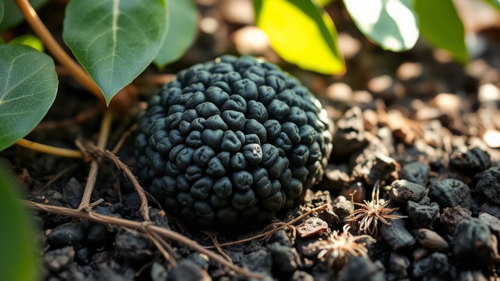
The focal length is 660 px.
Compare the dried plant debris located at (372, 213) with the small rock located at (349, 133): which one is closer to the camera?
dried plant debris
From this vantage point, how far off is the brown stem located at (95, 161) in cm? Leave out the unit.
19
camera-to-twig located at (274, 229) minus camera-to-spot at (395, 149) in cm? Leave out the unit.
-4
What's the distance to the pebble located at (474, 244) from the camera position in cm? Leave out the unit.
15
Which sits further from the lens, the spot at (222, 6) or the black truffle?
spot at (222, 6)
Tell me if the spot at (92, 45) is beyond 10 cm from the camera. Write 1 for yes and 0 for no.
1
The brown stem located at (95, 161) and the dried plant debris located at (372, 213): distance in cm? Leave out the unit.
8
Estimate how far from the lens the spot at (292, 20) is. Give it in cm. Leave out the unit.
20
